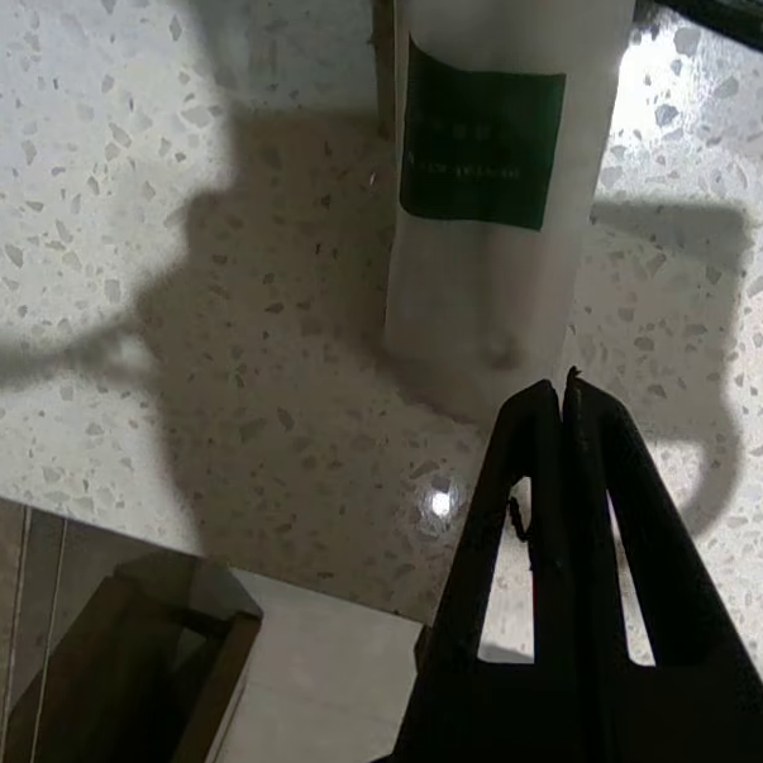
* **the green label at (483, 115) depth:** 0.12 metres.
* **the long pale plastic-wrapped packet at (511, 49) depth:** 0.12 metres.
